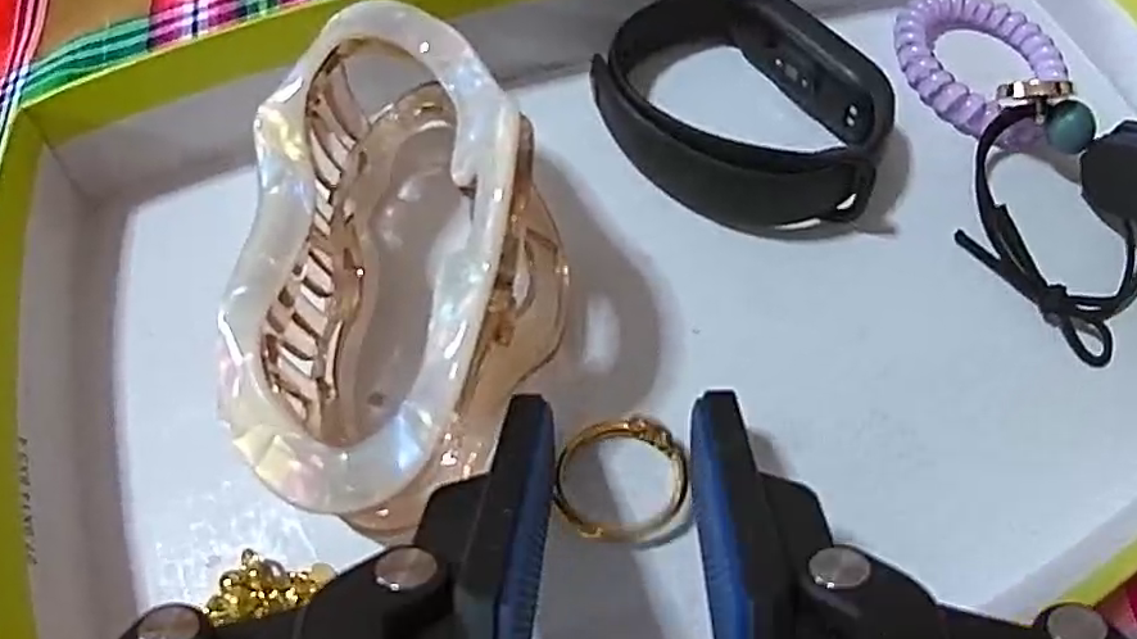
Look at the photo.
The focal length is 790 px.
The black wristband near (746, 185), as compared with the tray near (1010, 475), is found further to the left in the image.
Left/right direction to push the black elastic near (1081, 318) to the black wristband near (746, 185): left.
the on-screen vertical direction for getting the black elastic near (1081, 318) to the black wristband near (746, 185) is up
Carrying the black wristband near (746, 185) to the teal bead near (1067, 127) means a horizontal move to the right in the frame.
Vertical direction of the black elastic near (1081, 318) from the tray near (1010, 475) in the frame: up
The way the teal bead near (1067, 127) must go, vertically in the frame, to land at the tray near (1010, 475) is down.
